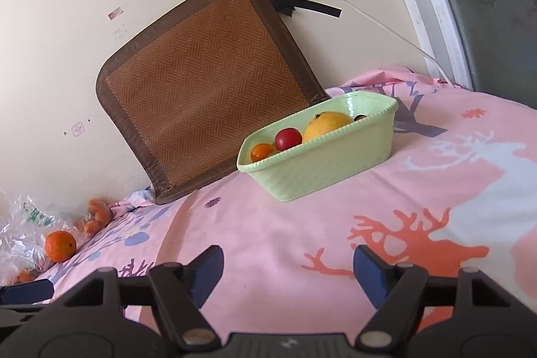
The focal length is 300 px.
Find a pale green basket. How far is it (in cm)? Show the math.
Position in the image: (313, 166)
Opposite edges: (251, 176), (394, 114)
Span in the image = √((394 − 251)² + (176 − 114)²) = 156 px
True span ≈ 14.6 cm
Depth = focal length × true span / span in the image = 300 × 14.6 / 156 = 28.1 cm
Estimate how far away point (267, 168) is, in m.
0.271
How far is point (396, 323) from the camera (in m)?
0.061
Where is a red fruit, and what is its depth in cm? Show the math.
Position in the image: (288, 138)
Opposite edges: (274, 143), (300, 133)
Span in the image = √((300 − 274)² + (143 − 133)²) = 28 px
True span ≈ 2.9 cm
Depth = focal length × true span / span in the image = 300 × 2.9 / 28 = 31.1 cm
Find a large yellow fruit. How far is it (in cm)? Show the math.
Position in the image: (326, 122)
Opposite edges: (304, 131), (344, 114)
Span in the image = √((344 − 304)² + (131 − 114)²) = 43 px
True span ≈ 4.5 cm
Depth = focal length × true span / span in the image = 300 × 4.5 / 43 = 31.4 cm
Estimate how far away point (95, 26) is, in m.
0.465
